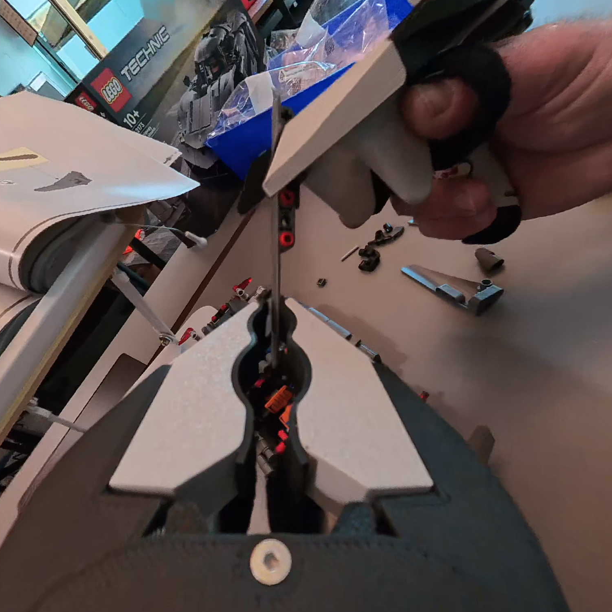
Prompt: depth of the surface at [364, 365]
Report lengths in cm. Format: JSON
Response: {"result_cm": 9.5}

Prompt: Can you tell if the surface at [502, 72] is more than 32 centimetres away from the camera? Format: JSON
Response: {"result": false}

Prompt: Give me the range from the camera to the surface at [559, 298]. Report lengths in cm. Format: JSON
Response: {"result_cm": 24.0}

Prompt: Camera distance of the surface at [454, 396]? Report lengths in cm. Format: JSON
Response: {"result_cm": 23.1}

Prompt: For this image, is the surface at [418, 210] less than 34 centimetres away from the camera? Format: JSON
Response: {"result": true}

